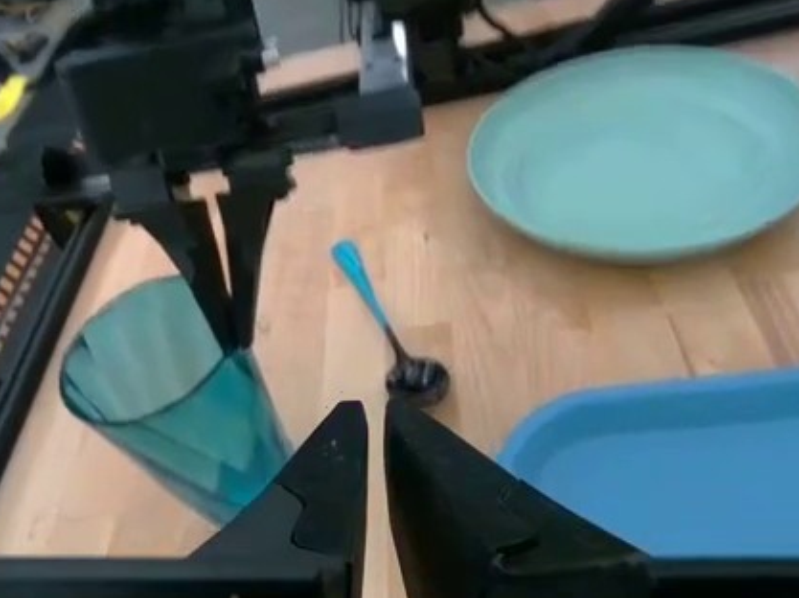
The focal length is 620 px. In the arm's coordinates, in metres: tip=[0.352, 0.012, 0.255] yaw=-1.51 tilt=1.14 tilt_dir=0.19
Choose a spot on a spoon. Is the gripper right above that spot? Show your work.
Spoon: pixel (416, 380)
Going straight down, the gripper lands: below the picture
Gap right in the picture: about -0.008 m
Gap up in the picture: about 0.199 m
Picture right, in the arm's axes = (cos(yaw), sin(yaw)) = (cos(-1.51), sin(-1.51)) = (0.061, -0.998)
Picture up, in the arm's axes = (-sin(yaw), cos(yaw)) = (0.998, 0.061)
Move = gap right * picture right + gap up * picture up = -0.008 * (0.061, -0.998) + 0.199 * (0.998, 0.061) = (0.198, 0.020) m
New position = tip + move = (0.352, 0.012) + (0.198, 0.020) = (0.550, 0.032) m
Length of the move = sqrt(0.198^2 + 0.020^2) = 0.199 m
Lined up (within 0.02 m)? 0.199 >= 0.02, so no
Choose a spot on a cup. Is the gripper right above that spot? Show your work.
Cup: pixel (165, 380)
Going straight down, the gripper lands: below the picture
Gap right in the picture: about -0.125 m
Gap up in the picture: about 0.138 m
Picture right, in the arm's axes = (cos(yaw), sin(yaw)) = (cos(-1.51), sin(-1.51)) = (0.061, -0.998)
Picture up, in the arm's axes = (-sin(yaw), cos(yaw)) = (0.998, 0.061)
Move = gap right * picture right + gap up * picture up = -0.125 * (0.061, -0.998) + 0.138 * (0.998, 0.061) = (0.130, 0.133) m
New position = tip + move = (0.352, 0.012) + (0.130, 0.133) = (0.482, 0.145) m
Length of the move = sqrt(0.130^2 + 0.133^2) = 0.186 m
Lined up (within 0.02 m)? 0.186 >= 0.02, so no
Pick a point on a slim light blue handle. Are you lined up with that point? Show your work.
Slim light blue handle: pixel (343, 250)
Going straight down, the gripper lands: below the picture
Gap right in the picture: about -0.054 m
Gap up in the picture: about 0.355 m
Picture right, in the arm's axes = (cos(yaw), sin(yaw)) = (cos(-1.51), sin(-1.51)) = (0.061, -0.998)
Picture up, in the arm's axes = (-sin(yaw), cos(yaw)) = (0.998, 0.061)
Move = gap right * picture right + gap up * picture up = -0.054 * (0.061, -0.998) + 0.355 * (0.998, 0.061) = (0.351, 0.076) m
New position = tip + move = (0.352, 0.012) + (0.351, 0.076) = (0.703, 0.088) m
Length of the move = sqrt(0.351^2 + 0.076^2) = 0.359 m
Lined up (within 0.02 m)? 0.359 >= 0.02, so no
